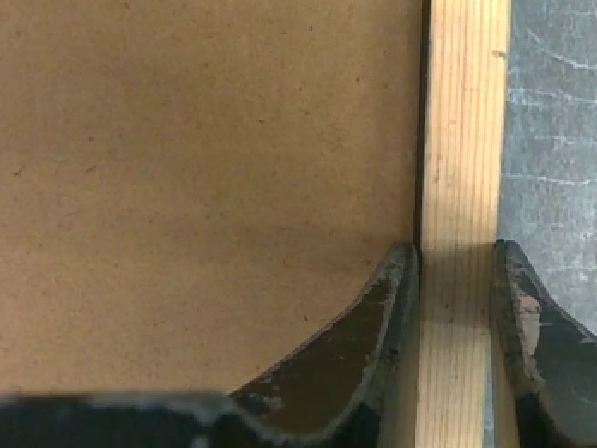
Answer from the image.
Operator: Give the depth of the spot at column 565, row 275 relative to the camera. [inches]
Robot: Looks like 6.2in.
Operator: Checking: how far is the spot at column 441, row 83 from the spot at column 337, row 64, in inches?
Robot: roughly 0.9in
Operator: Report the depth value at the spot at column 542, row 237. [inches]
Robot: Around 6.1in.
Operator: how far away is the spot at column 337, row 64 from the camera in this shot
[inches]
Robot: Looks like 5.6in.
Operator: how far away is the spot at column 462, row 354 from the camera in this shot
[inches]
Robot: Roughly 5.7in from the viewpoint.
